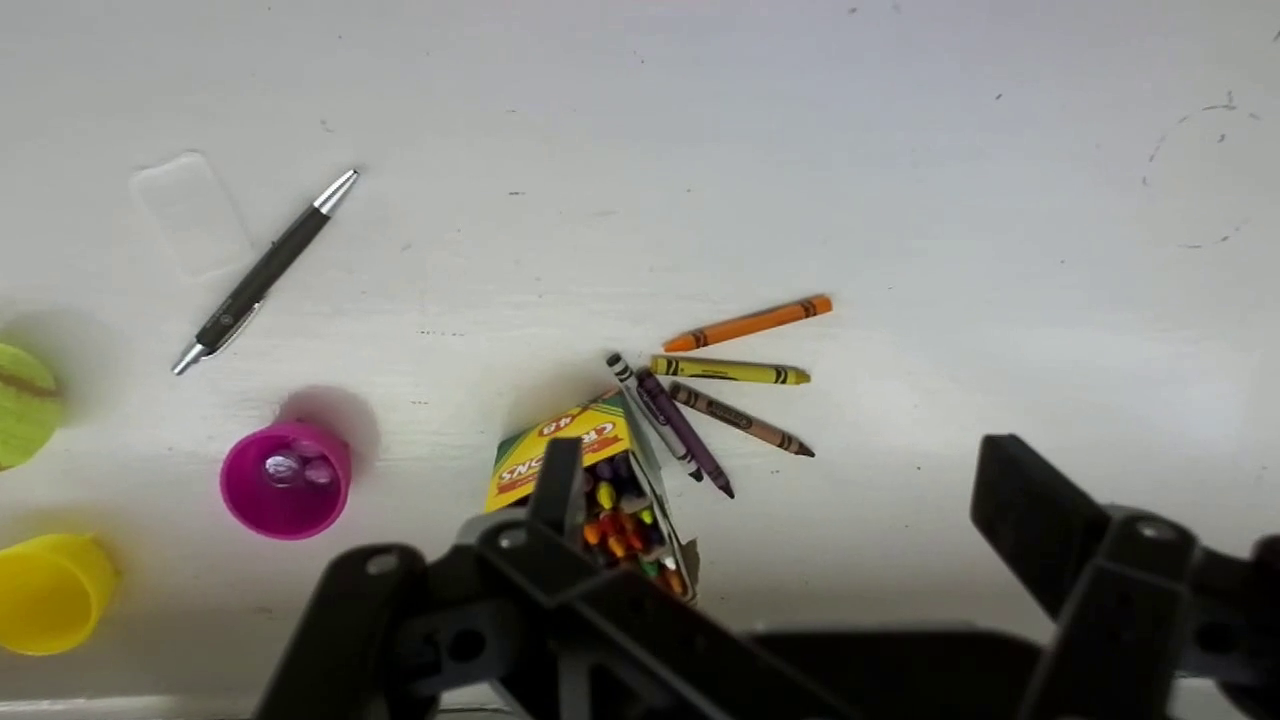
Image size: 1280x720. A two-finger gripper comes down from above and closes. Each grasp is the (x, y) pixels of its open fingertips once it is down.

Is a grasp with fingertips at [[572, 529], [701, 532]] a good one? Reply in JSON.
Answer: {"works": true}

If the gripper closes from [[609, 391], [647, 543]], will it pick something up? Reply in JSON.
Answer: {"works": false, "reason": "finger_hits_object"}

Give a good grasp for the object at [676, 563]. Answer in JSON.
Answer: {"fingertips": [[553, 472], [712, 497]]}

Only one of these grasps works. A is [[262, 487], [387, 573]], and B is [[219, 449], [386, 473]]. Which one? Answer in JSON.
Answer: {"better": "B", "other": "finger_hits_object"}

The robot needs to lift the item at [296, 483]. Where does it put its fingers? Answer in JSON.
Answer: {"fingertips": [[235, 415], [369, 505]]}

